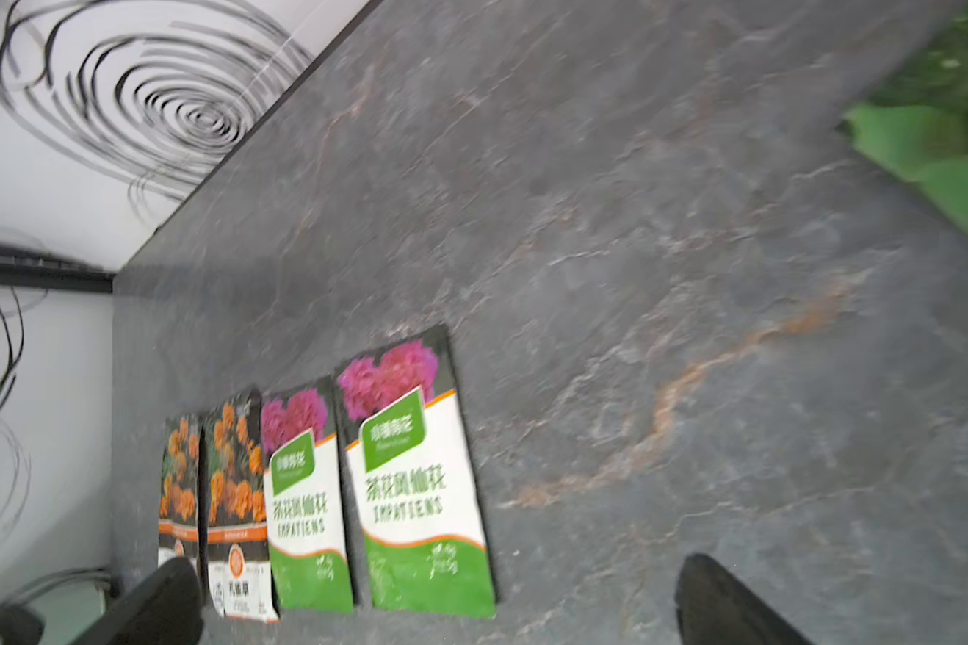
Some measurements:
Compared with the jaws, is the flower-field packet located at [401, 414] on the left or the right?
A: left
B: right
A
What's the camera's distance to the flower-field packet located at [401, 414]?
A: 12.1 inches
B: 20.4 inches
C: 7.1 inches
A
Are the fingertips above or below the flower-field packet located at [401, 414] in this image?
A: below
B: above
A
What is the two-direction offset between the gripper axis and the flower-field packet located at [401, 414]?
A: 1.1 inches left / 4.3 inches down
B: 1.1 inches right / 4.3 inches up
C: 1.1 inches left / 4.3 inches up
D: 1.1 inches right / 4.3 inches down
A
